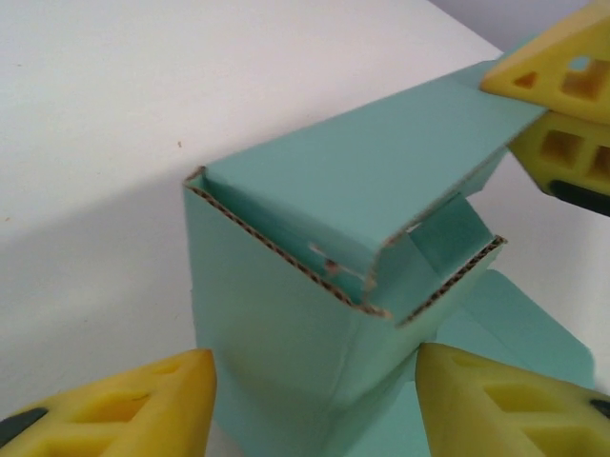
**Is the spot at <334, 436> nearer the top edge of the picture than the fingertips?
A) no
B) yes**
A)

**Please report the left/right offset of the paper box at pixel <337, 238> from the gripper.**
0.4 cm right

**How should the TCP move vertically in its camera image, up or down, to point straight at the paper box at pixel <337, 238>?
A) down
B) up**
B)

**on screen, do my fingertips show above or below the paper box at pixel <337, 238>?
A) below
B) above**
A)

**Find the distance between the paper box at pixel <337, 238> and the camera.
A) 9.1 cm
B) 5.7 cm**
B)

